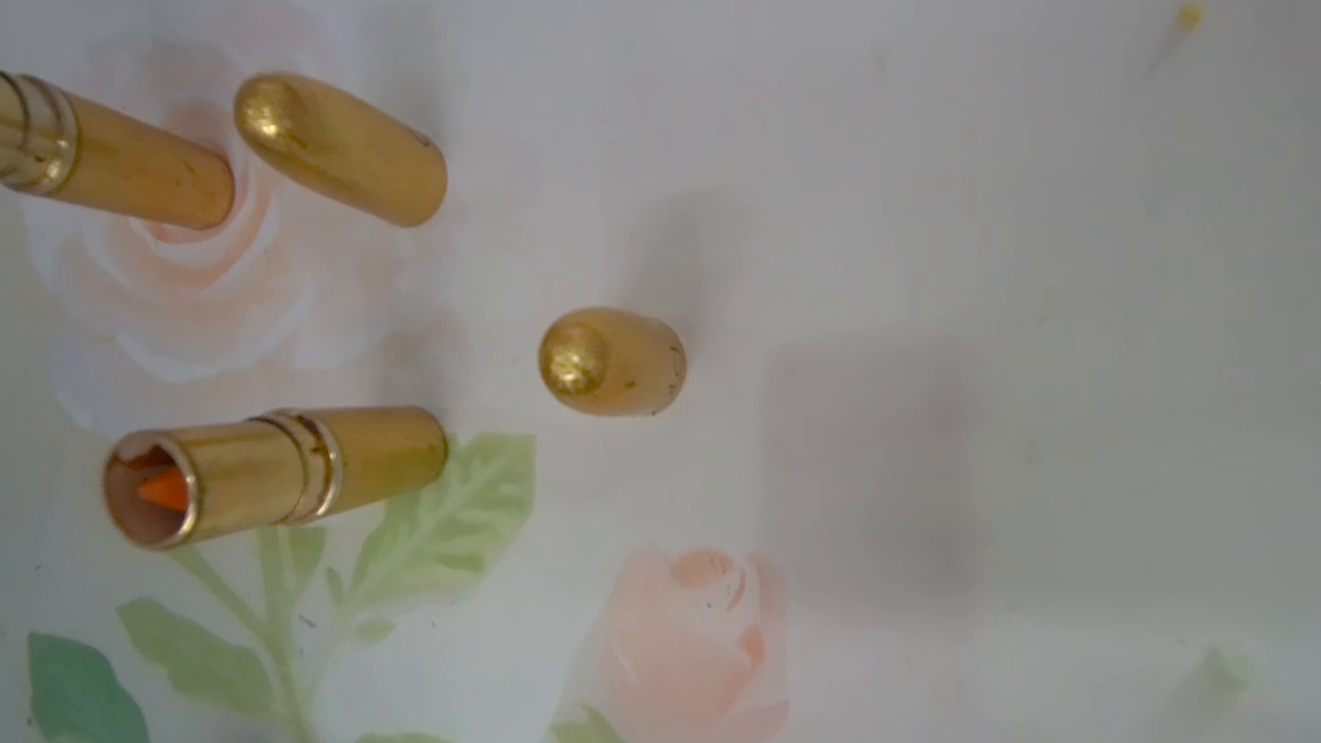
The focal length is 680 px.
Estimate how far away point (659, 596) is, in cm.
14.9
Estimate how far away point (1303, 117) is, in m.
0.122
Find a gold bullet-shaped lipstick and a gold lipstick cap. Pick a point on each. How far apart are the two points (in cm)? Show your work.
Gold bullet-shaped lipstick: pixel (125, 182), depth ~ 13.5 cm
Gold lipstick cap: pixel (314, 131), depth ~ 11.8 cm
Difference in the image plane ~ 4.9 cm
Depth difference = 13.5 - 11.8 = 1.7 cm
Straight-line distance = sqrt(difference in the image plane**2 + depth difference**2) = sqrt(4.9**2 + 1.7**2) = 5.2 cm
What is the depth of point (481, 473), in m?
0.153
